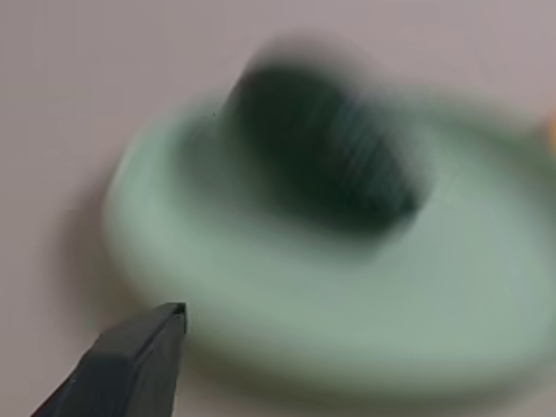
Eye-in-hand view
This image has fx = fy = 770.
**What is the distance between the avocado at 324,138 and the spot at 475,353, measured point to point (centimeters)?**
Roughly 9.3 centimeters.

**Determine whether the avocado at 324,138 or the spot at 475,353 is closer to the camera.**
The spot at 475,353.

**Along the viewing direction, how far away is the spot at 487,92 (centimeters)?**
Roughly 39.8 centimeters.

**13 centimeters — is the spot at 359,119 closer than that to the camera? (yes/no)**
No.

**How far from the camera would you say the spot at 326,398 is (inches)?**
Roughly 8.6 inches.

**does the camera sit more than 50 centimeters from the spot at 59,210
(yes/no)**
No.

